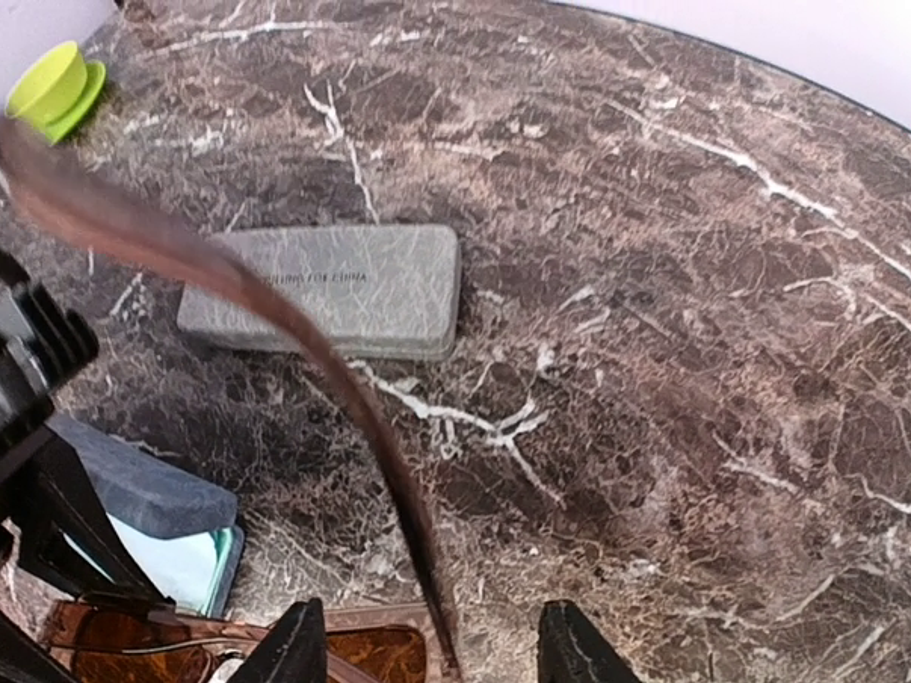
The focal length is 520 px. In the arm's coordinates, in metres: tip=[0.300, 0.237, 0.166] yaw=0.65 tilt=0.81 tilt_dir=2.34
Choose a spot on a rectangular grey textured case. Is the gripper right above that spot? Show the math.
Rectangular grey textured case: at (378, 287)
Where the gripper would land: (473, 581)
Offset right in the picture ≈ -0.043 m
Offset up in the picture ≈ 0.143 m
Picture right, in the arm's axes = (cos(yaw), sin(yaw)) = (cos(0.65), sin(0.65)) = (0.796, 0.605)
Picture up, in the arm's axes = (-sin(yaw), cos(yaw)) = (-0.605, 0.796)
Move = offset right × picture right + offset up × picture up = -0.043 × (0.796, 0.605) + 0.143 × (-0.605, 0.796) = (-0.121, 0.088) m
Goal = tip + move = (0.300, 0.237) + (-0.121, 0.088) = (0.179, 0.325) m
Length of the move = √((-0.121)² + 0.088²) = 0.150 m
Lined up (within 0.02 m)? 0.150 ≥ 0.02, so no
